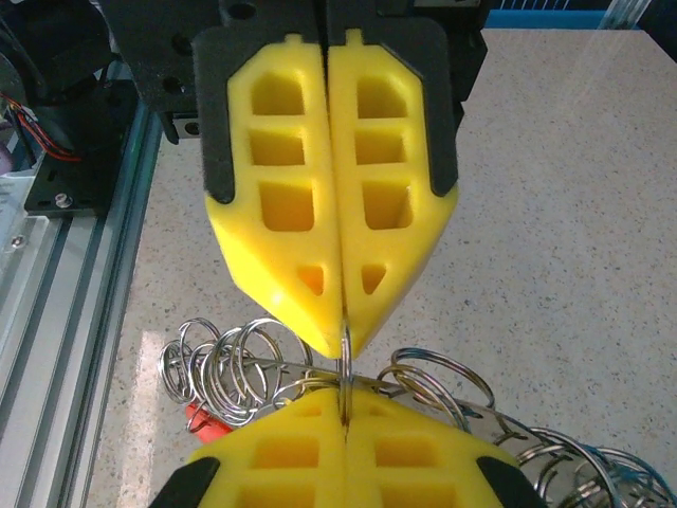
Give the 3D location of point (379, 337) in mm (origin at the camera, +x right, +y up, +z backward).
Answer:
(31, -62, -328)

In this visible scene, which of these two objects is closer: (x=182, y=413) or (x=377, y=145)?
(x=377, y=145)

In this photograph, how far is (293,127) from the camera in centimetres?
8.2

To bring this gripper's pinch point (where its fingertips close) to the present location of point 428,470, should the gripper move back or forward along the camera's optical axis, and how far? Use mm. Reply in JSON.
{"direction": "back", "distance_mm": 33}

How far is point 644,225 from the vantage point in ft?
1.357

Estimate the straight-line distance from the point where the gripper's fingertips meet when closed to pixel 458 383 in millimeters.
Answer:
242

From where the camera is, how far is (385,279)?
0.081 metres

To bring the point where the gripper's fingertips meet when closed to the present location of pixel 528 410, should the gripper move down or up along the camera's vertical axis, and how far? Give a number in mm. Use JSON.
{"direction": "down", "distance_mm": 77}

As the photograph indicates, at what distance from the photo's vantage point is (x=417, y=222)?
0.271 feet

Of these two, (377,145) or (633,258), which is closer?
(377,145)

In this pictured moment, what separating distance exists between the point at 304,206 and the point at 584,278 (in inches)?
14.53

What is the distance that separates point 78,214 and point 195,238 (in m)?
0.110

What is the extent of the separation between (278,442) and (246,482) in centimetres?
1.3

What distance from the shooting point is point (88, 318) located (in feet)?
1.053

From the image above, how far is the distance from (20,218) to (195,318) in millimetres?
198

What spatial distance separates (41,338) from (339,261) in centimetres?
32.8

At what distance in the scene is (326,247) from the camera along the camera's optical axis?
0.080 meters

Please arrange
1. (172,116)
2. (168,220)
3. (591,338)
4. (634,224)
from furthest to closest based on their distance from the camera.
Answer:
1. (634,224)
2. (168,220)
3. (591,338)
4. (172,116)

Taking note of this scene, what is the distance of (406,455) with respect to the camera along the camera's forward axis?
7.2 cm

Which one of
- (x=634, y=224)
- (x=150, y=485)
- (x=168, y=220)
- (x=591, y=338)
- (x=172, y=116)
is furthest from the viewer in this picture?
(x=634, y=224)

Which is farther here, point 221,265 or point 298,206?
point 221,265

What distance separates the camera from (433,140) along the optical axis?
0.279 feet

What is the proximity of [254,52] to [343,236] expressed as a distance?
42 millimetres

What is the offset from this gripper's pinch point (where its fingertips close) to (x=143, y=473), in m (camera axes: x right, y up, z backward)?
(-0.128, -0.104, -0.171)

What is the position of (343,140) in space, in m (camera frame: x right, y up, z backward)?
(0.001, 0.024, -0.083)

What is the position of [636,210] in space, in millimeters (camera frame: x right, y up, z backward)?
(308, 50, -425)

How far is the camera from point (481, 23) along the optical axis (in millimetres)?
119
